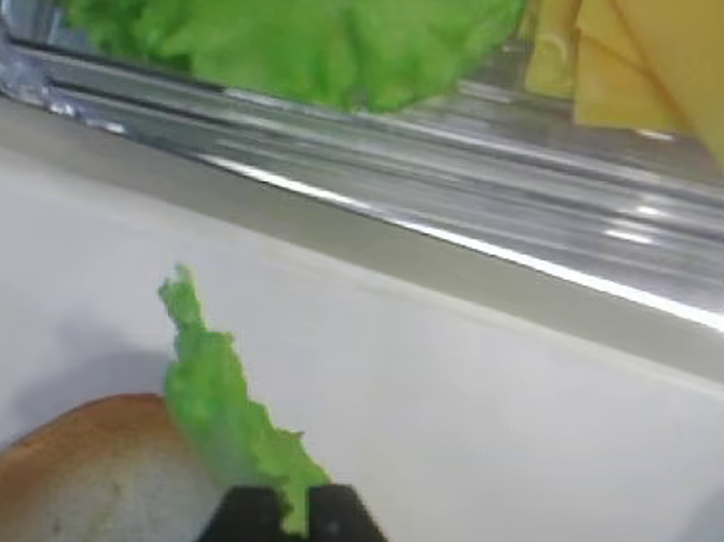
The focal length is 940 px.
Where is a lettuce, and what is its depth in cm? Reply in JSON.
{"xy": [338, 18], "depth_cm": 20.1}
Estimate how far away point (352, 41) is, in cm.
20.3
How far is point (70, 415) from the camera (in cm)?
22.2
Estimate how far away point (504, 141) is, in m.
0.205
